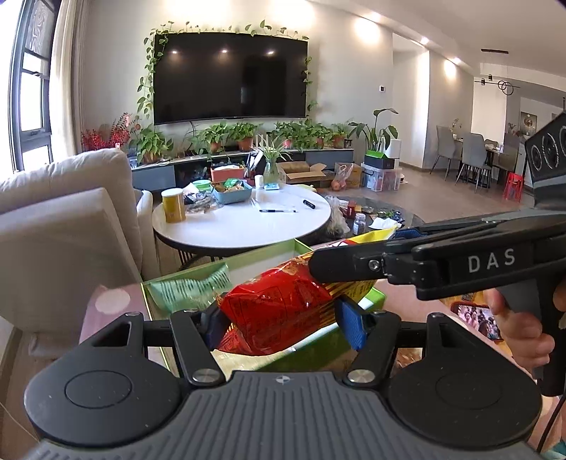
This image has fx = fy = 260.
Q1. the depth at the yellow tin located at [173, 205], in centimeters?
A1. 93.6 centimeters.

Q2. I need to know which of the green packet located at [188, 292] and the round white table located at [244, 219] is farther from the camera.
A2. The round white table.

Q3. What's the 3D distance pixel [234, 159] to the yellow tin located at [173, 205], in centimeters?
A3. 158.8 centimeters.

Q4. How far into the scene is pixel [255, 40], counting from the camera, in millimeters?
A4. 2127 millimeters.

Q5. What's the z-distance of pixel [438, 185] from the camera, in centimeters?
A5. 343.8 centimeters.

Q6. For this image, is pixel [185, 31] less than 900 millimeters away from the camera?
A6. Nope.

